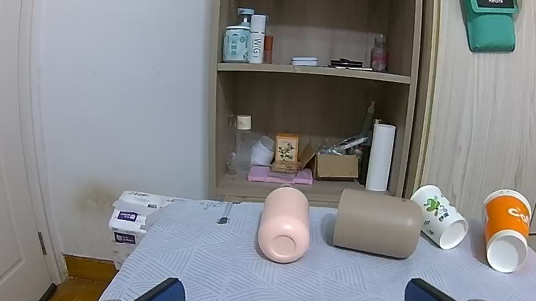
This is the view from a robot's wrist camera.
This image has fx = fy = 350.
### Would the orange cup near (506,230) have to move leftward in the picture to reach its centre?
yes

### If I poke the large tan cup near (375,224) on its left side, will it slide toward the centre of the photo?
no

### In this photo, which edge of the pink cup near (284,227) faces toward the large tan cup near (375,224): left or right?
right

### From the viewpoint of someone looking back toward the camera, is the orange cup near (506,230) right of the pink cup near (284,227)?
no

